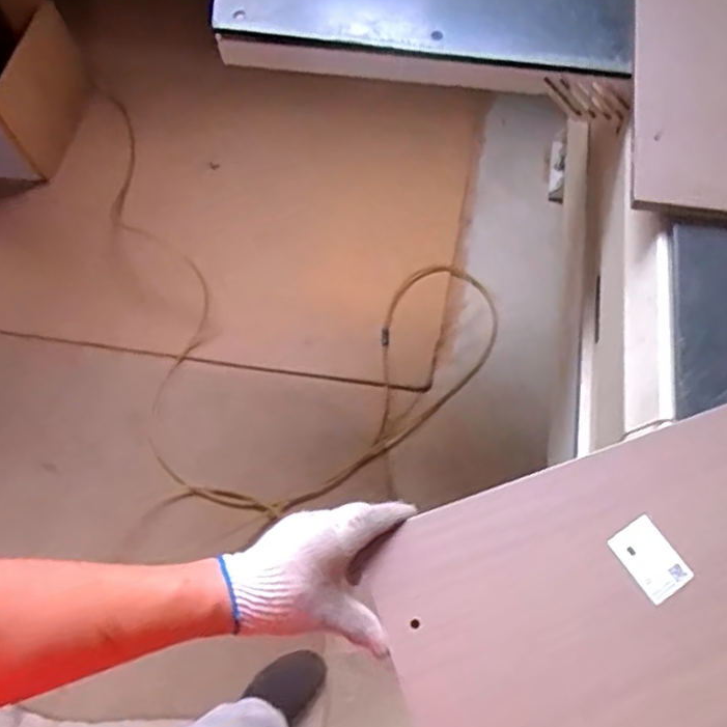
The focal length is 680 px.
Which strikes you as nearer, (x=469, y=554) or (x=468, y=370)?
(x=469, y=554)

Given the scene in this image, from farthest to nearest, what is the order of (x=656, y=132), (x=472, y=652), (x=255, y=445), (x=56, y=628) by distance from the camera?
(x=255, y=445) → (x=656, y=132) → (x=472, y=652) → (x=56, y=628)

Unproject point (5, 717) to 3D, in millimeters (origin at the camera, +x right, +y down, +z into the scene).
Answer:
(-644, 644, 1335)

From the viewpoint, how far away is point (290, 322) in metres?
1.694

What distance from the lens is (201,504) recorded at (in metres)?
1.510

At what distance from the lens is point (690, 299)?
66.4 centimetres

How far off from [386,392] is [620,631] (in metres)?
1.011

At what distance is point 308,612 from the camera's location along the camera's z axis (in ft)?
1.756

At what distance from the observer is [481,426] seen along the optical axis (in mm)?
1426

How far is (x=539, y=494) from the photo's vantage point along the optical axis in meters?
0.567

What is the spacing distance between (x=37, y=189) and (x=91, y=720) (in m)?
1.298

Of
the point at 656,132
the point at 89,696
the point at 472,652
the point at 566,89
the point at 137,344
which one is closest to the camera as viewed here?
the point at 472,652

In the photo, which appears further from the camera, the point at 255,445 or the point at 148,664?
the point at 255,445

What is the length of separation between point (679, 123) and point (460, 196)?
94.5 centimetres

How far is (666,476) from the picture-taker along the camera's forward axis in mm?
562

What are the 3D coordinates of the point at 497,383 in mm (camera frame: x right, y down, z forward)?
(295, 44, 1470)

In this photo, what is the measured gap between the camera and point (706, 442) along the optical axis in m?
0.570

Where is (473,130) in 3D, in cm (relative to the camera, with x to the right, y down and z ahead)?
(29.9, -62.7, 180.7)

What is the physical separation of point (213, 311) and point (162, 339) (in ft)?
0.461

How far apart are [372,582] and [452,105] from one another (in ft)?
5.243

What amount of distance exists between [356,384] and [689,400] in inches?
38.21

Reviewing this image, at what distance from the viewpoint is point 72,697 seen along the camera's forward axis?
1.333 meters

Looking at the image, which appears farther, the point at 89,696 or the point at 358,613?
the point at 89,696
